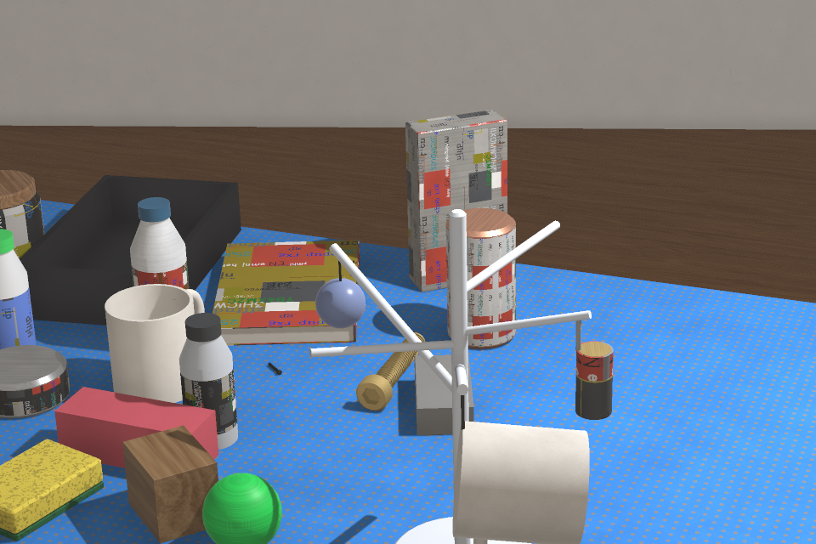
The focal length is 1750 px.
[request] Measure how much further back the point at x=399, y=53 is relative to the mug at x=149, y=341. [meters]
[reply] Around 2.89 m deeper.
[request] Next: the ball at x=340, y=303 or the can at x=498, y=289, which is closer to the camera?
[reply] It's the ball.
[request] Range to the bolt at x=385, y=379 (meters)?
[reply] About 1.57 m.
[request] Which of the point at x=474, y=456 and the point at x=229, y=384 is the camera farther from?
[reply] Looks like the point at x=229, y=384.
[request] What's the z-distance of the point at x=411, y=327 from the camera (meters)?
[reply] I'd say 1.72 m.
